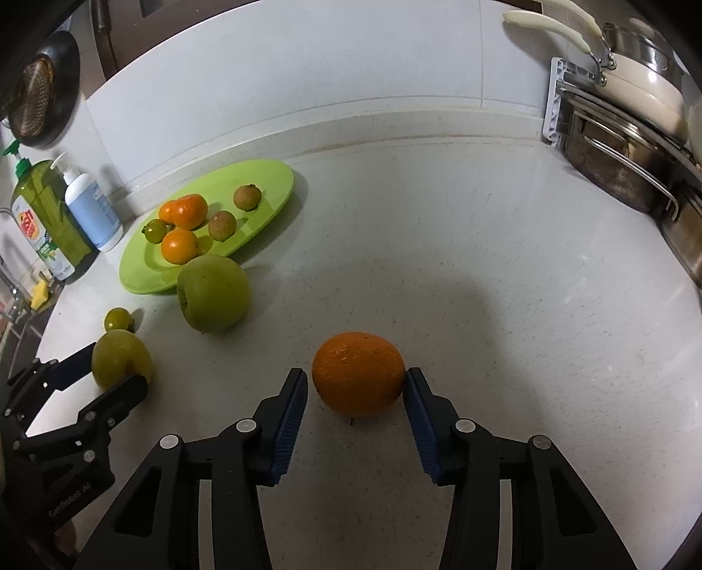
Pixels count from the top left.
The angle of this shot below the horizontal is 49 deg.
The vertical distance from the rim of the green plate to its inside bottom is 1.6 centimeters.
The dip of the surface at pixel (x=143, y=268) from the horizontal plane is 20 deg.
